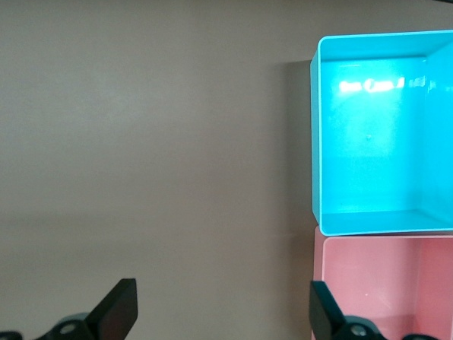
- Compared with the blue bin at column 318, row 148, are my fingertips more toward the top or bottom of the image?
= bottom
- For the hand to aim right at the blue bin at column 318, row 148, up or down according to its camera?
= up
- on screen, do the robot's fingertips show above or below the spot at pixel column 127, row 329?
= above
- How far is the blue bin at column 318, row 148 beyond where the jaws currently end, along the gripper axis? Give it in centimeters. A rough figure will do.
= 33
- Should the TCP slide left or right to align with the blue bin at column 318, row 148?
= right
